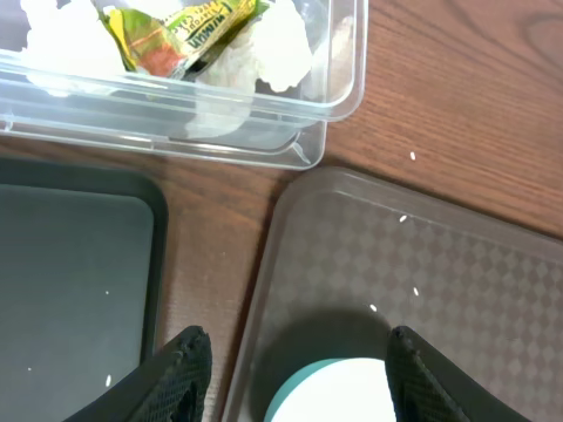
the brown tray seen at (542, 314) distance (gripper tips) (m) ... 0.331
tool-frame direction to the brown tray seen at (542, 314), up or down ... down
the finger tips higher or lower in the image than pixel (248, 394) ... higher
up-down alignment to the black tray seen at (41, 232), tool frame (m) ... down by 0.042
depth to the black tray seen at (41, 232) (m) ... 0.232
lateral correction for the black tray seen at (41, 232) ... left
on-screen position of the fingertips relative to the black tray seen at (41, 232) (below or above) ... below
